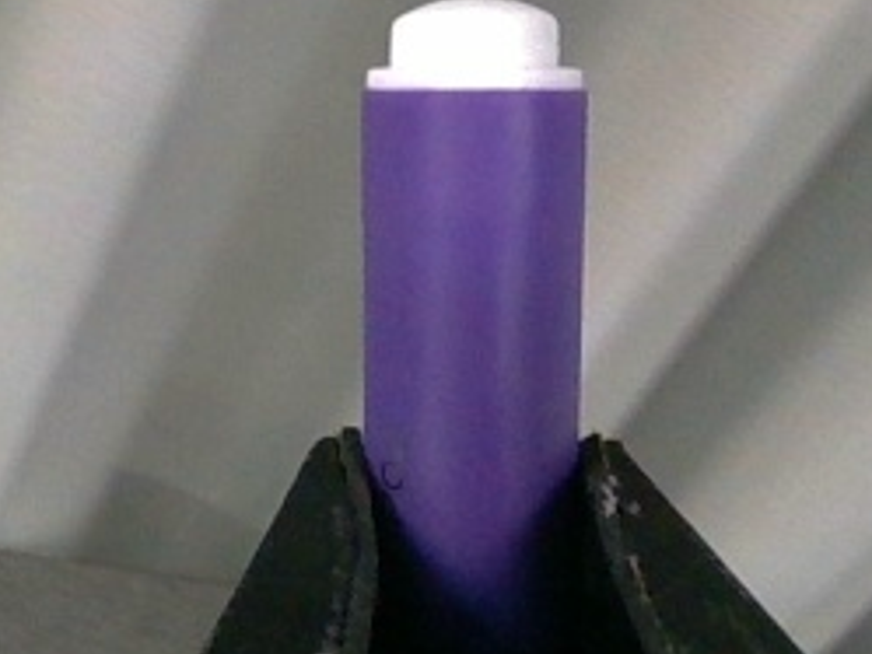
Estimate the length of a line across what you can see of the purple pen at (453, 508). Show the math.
Actual size ≈ 1.2 cm
Opposite edges: (387, 508), (572, 510)
Size in the image = √((572 - 387)² + (510 - 508)²) = 185 px
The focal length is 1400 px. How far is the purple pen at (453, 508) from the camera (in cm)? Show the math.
Depth = focal length × actual size / size in the image = 1400 × 1.2 / 185 = 9.1 cm
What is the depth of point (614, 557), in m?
0.083
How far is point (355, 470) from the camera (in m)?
0.094
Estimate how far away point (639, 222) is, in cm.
39.7
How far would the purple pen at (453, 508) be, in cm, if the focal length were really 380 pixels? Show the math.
Depth = focal length × actual size / size in the image = 380 × 1.2 / 185 = 2.5 cm
